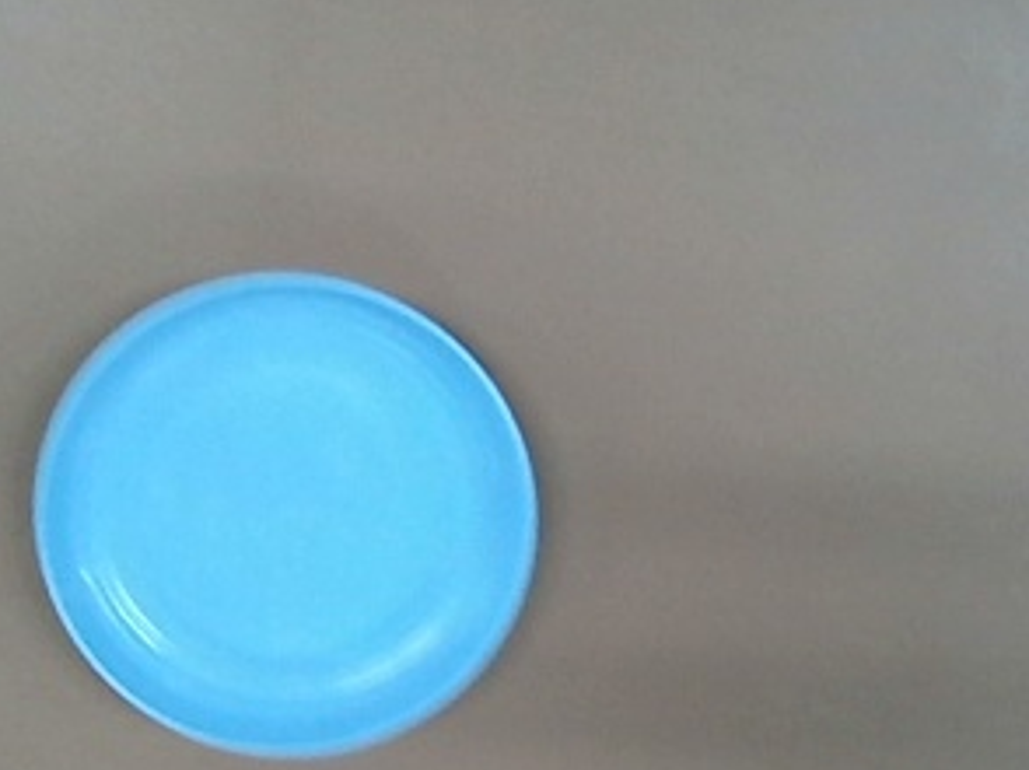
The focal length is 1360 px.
**Question:** How far into the scene is the plate seen at (x=281, y=502), counting from the camera? No need to be exact. Tell me briefly.
**Answer:** It's about 56 cm away.

**Question:** Is the plate seen at (x=281, y=502)'s width under 9 cm? Yes or no?
**Answer:** no

